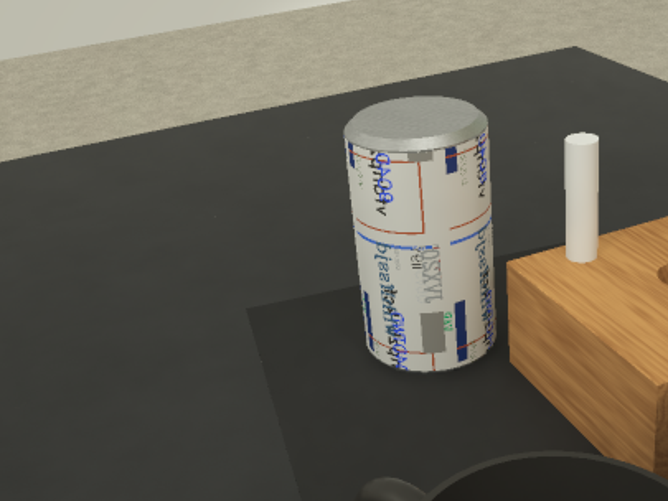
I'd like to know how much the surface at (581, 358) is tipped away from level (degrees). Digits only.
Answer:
90
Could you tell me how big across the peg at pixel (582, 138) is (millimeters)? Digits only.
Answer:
14
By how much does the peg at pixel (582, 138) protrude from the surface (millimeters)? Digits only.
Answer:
57
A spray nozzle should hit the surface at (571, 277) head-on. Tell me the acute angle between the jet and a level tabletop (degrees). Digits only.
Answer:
90
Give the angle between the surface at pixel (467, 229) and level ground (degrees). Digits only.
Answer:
90
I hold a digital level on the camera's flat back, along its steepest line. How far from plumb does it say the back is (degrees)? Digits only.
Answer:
27
